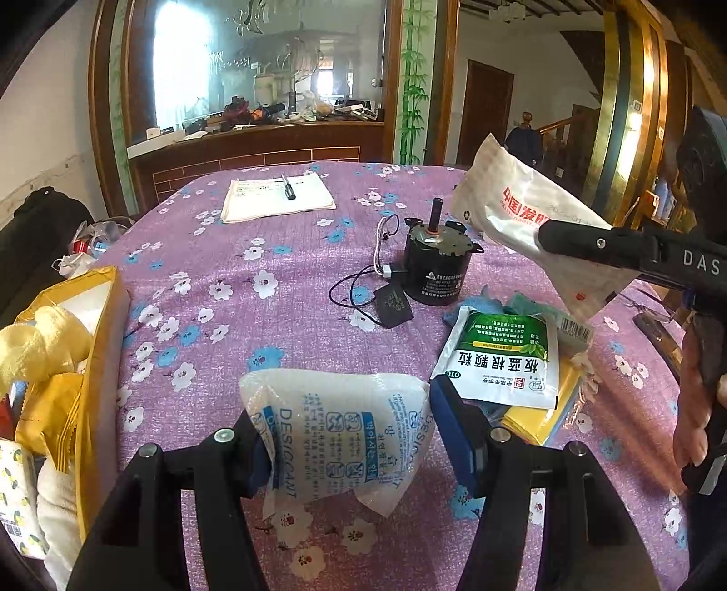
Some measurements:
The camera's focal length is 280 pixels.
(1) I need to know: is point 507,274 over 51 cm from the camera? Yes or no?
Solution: no
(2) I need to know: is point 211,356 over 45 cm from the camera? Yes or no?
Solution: no
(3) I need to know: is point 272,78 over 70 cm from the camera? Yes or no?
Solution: yes
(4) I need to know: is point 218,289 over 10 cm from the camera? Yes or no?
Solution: yes
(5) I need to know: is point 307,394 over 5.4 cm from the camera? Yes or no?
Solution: yes
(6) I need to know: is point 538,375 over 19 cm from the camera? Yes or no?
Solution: no
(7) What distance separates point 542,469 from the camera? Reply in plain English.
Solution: I'd estimate 5.8 cm.
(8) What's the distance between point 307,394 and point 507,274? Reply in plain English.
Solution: Straight line: 27.5 cm.
